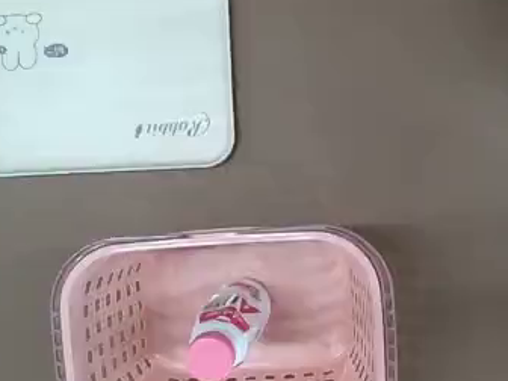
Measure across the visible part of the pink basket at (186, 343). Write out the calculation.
True span ≈ 29.8 cm
Edge pixels: (54, 350), (394, 334)
Span in the image = √((394 - 54)² + (350 - 334)²) = 340 px
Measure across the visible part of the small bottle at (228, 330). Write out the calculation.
True span ≈ 5.4 cm
Edge pixels: (199, 316), (253, 343)
Span in the image = √((253 - 199)² + (343 - 316)²) = 60 px
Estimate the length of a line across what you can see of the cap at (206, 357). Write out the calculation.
True span ≈ 3.8 cm
Edge pixels: (188, 357), (235, 357)
Span in the image = 235 - 188 = 47 px
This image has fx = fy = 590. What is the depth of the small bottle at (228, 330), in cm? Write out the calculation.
Distance from the camera = focal length × true span / span in the image = 590 × 5.4 / 60 = 53.1 cm
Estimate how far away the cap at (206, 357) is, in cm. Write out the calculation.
Distance from the camera = focal length × true span / span in the image = 590 × 3.8 / 47 = 47.7 cm
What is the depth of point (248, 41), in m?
0.663
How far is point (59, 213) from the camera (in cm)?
68.1
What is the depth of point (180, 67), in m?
0.663
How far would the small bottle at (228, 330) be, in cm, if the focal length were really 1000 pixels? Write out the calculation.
Distance from the camera = focal length × true span / span in the image = 1000 × 5.4 / 60 = 90.0 cm
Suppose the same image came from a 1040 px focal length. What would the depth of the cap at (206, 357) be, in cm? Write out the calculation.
Distance from the camera = focal length × true span / span in the image = 1040 × 3.8 / 47 = 84.1 cm
